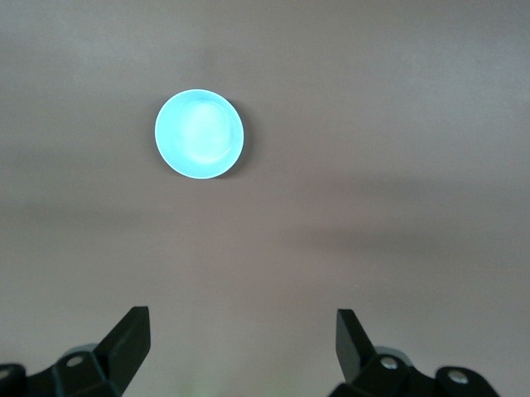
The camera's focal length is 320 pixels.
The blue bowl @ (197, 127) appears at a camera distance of 46.5 cm.
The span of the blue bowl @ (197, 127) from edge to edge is 11.9 cm.
